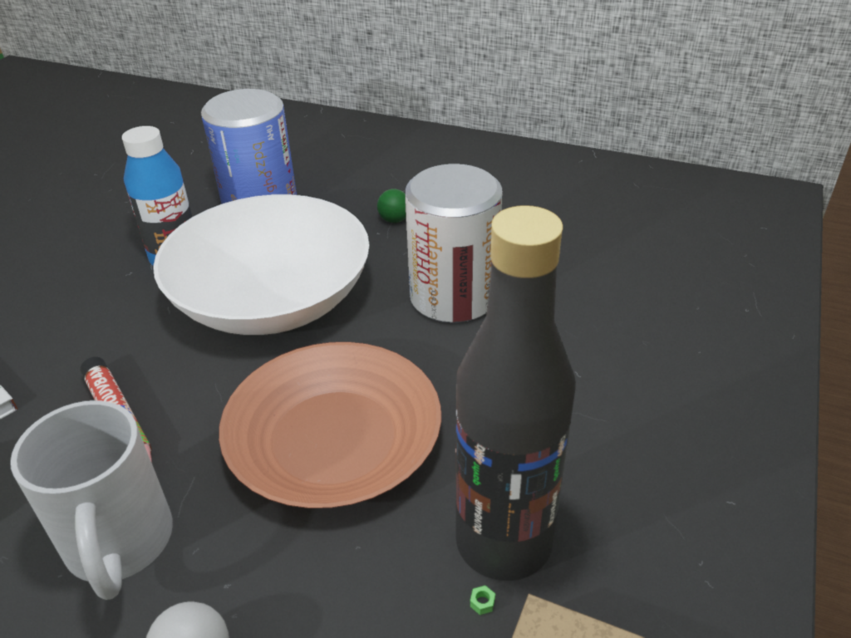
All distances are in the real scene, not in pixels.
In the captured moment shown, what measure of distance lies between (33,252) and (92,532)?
0.416 meters

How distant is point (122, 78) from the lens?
3.392ft

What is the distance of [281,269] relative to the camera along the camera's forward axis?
69.4 cm

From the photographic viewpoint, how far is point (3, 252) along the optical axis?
2.403ft

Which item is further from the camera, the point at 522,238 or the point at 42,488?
the point at 42,488

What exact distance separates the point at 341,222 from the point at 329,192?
12.9cm

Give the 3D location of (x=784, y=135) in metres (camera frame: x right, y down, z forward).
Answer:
(0.357, -0.183, 0.776)

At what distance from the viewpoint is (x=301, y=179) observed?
823 millimetres

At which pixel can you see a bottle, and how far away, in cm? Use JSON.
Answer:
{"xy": [514, 405], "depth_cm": 36.8}

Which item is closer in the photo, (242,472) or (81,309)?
(242,472)

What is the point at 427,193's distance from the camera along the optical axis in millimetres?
586

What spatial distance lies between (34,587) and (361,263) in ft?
1.033

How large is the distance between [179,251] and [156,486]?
25.3 centimetres

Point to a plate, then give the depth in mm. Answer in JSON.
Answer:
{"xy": [330, 424], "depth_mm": 552}

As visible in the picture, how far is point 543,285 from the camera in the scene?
339 millimetres

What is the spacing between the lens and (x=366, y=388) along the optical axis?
1.887ft

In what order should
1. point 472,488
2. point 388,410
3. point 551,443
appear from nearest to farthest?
1. point 551,443
2. point 472,488
3. point 388,410

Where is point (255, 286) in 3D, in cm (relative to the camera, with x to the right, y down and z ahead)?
(-14.8, -2.9, 67.7)

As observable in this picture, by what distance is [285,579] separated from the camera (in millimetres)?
465
